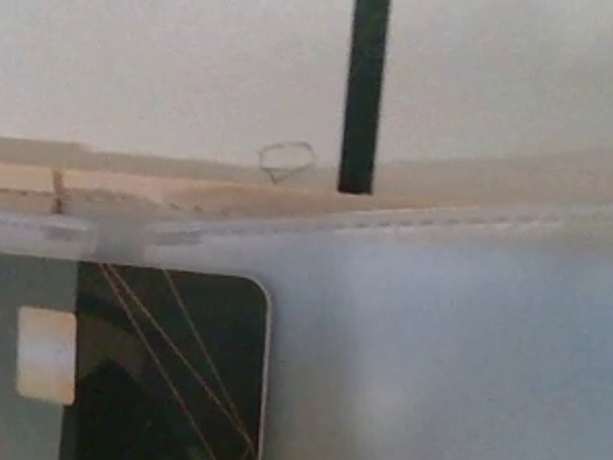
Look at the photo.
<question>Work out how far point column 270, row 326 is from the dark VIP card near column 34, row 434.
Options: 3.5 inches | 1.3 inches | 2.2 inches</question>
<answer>1.3 inches</answer>
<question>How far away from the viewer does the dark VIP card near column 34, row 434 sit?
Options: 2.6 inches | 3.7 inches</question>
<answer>3.7 inches</answer>
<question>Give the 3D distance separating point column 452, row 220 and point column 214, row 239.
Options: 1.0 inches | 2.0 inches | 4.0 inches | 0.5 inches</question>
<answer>1.0 inches</answer>
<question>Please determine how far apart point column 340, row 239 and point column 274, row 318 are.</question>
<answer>0.4 inches</answer>
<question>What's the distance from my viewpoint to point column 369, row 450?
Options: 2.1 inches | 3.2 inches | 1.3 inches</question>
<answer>3.2 inches</answer>
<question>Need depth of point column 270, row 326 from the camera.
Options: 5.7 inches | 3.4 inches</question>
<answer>3.4 inches</answer>
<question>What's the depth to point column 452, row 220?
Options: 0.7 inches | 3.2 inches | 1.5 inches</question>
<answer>3.2 inches</answer>
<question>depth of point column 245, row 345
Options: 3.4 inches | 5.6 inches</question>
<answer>3.4 inches</answer>
